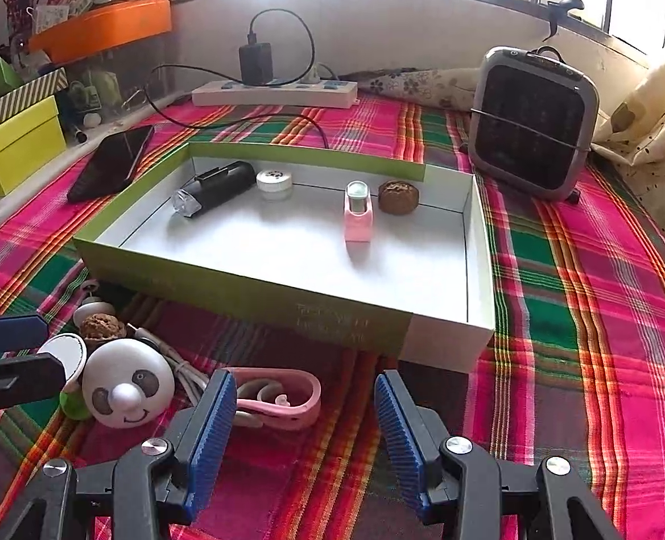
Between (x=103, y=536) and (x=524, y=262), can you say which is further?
(x=524, y=262)

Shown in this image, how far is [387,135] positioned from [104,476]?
0.401m

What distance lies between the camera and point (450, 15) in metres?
0.427

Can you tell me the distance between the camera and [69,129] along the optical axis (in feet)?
1.552

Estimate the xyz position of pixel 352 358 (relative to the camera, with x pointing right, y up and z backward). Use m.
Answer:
(0.010, -0.043, -0.167)

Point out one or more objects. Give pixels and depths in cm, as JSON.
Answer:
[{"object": "white panda-faced ball", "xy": [129, 389], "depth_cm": 12.4}, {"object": "soft pink looped strap", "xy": [279, 399], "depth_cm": 13.4}]

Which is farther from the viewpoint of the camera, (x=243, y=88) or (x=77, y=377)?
(x=243, y=88)

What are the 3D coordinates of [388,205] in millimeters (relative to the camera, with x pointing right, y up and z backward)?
(40, 46, -245)

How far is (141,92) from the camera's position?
526 mm

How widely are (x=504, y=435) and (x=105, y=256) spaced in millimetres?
235

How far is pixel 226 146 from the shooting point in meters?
0.275

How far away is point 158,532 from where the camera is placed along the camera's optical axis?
46 mm

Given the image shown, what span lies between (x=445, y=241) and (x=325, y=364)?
0.125 metres

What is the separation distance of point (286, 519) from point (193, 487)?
6.8 centimetres

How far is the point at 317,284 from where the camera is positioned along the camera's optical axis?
202 mm

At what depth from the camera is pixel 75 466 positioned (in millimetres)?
111

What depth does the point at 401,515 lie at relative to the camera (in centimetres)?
11.2

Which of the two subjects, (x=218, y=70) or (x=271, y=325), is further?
(x=218, y=70)
